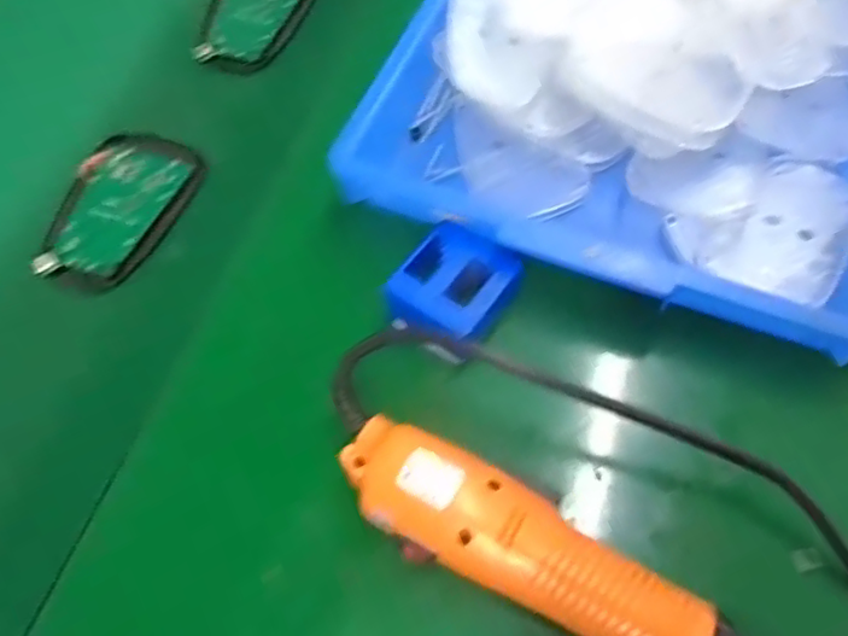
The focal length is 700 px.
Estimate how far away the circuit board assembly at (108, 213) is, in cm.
39.8
